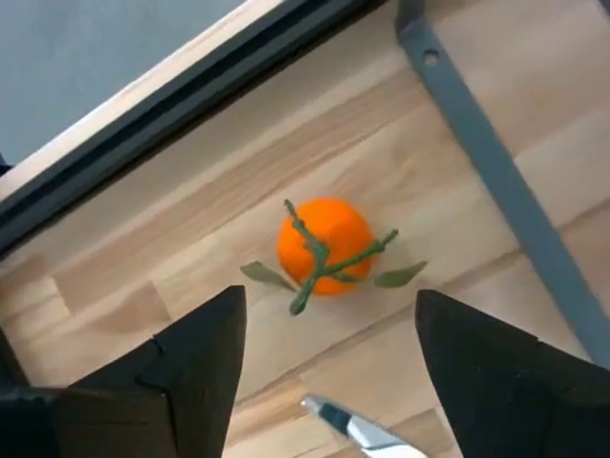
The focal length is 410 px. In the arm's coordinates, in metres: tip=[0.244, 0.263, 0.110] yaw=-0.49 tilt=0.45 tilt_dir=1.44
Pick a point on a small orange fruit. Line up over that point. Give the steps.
Small orange fruit: at (322, 244)
Spot straight below the gripper: (346, 287)
Error right in the image ≈ -0.010 m
Error up in the image ≈ 0.019 m
Image right, in the arm's axes = (cos(yaw), sin(yaw)) = (cos(-0.49), sin(-0.49)) = (0.882, -0.471)
Image up, in the arm's axes = (-sin(yaw), cos(yaw)) = (0.471, 0.882)
Move = error right × image right + error up × image up = -0.010 × (0.882, -0.471) + 0.019 × (0.471, 0.882) = (0.000, 0.021) m
Goal = tip + move = (0.244, 0.263) + (0.000, 0.021) = (0.244, 0.284) m
Length of the move = √(0.000² + 0.021²) = 0.021 m
Lined up to begin with (within 0.02 m)? 0.021 ≥ 0.02, so no
